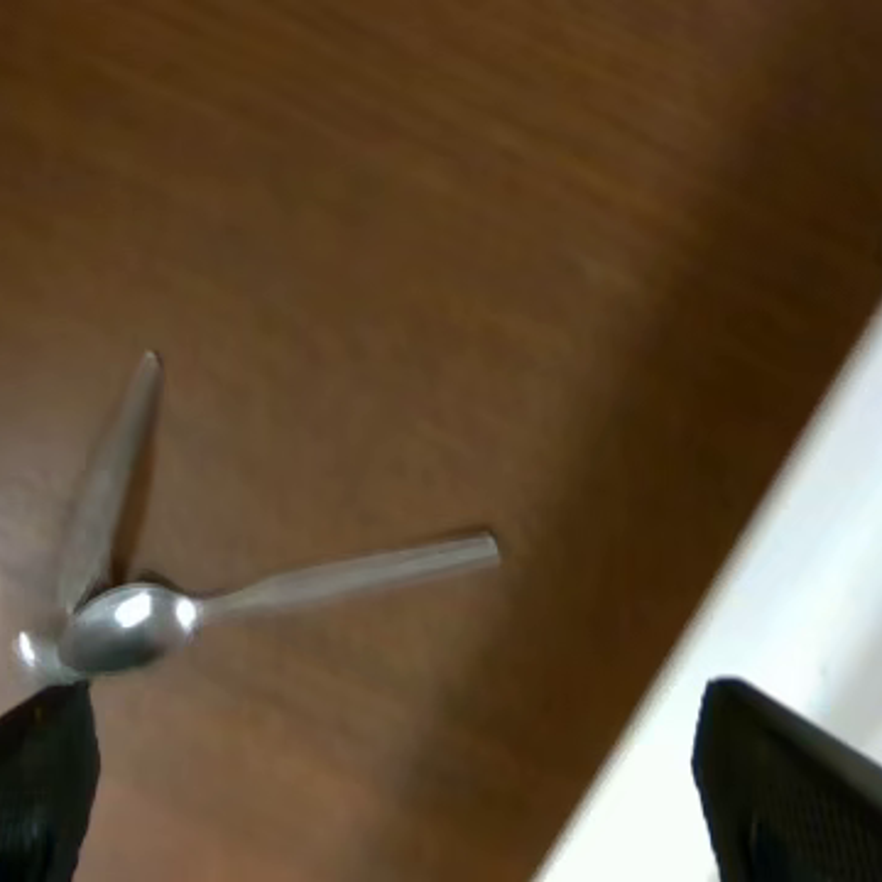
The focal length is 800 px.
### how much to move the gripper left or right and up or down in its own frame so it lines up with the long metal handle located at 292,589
left 1.3 inches, then down 3.1 inches

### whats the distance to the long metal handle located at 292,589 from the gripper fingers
6.2 inches

